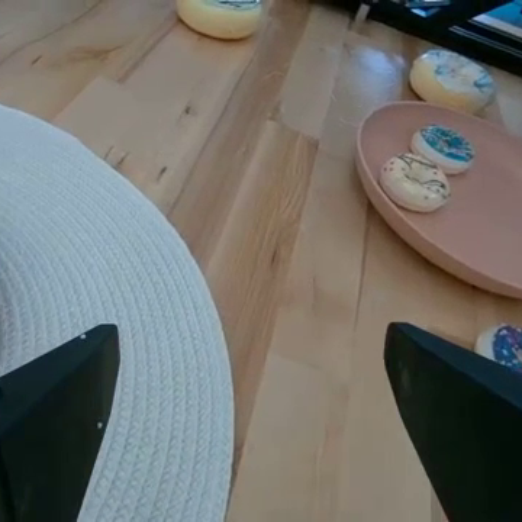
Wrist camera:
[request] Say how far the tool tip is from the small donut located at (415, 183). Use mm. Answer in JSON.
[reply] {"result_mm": 255}
